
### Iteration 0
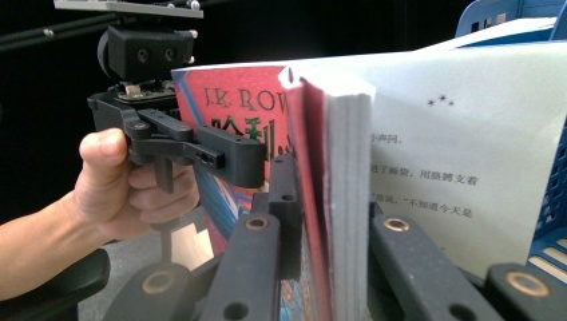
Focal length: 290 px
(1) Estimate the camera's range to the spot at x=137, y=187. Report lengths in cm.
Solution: 21.2
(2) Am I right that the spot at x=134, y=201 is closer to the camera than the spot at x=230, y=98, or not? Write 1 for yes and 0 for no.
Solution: 0

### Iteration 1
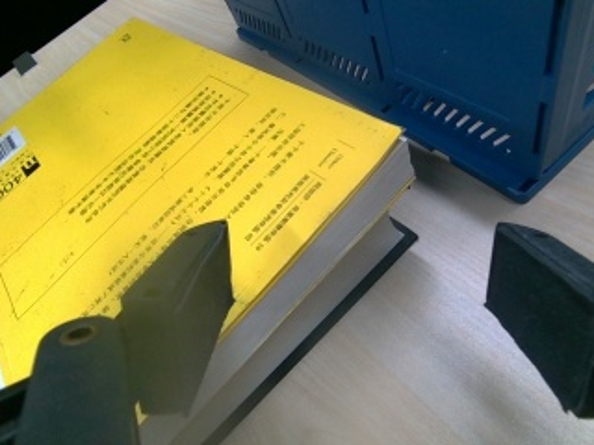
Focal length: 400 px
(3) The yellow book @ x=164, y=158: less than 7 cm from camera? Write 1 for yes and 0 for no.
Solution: 0
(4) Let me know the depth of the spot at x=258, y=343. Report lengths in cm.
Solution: 12.6

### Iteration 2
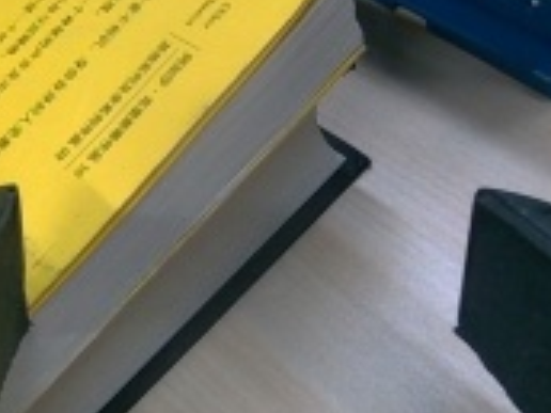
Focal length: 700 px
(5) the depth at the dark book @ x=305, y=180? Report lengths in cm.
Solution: 16.2
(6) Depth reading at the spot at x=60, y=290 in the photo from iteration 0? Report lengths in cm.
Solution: 35.5
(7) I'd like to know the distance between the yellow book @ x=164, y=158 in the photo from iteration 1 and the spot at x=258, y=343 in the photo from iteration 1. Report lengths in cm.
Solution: 8.5
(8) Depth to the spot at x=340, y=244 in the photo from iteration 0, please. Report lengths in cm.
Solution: 6.2
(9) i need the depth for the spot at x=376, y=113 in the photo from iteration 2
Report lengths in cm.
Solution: 17.4
